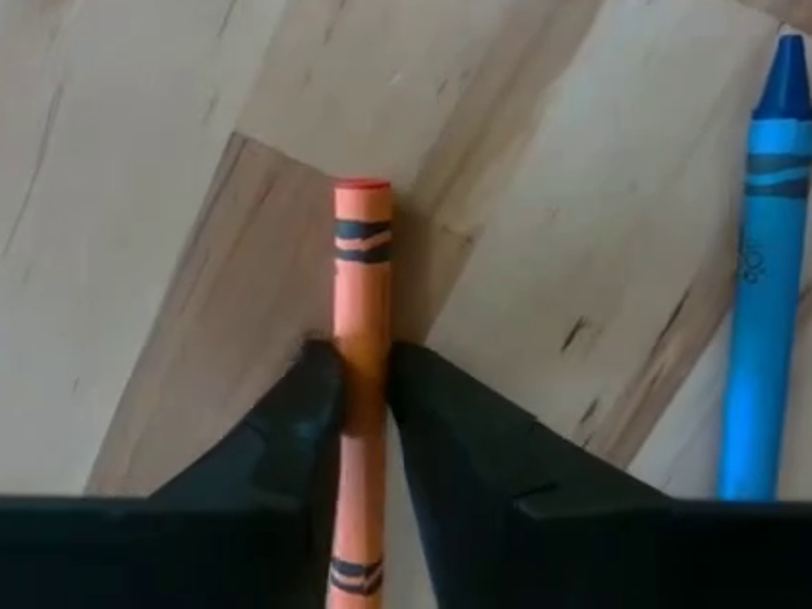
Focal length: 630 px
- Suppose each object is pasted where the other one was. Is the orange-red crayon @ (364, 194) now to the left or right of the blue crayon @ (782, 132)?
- right
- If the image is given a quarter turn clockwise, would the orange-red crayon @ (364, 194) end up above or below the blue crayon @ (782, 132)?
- above
